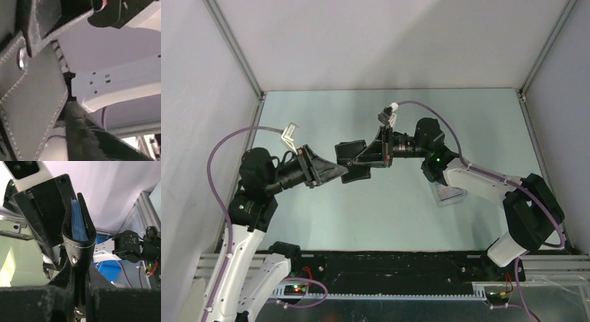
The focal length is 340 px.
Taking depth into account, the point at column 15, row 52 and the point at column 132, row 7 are 9.0 inches apart.
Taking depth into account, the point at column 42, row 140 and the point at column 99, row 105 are 17.0 inches apart.
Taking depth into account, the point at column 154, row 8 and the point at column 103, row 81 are 9.5 inches apart.
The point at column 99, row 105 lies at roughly 23.5 inches from the camera.
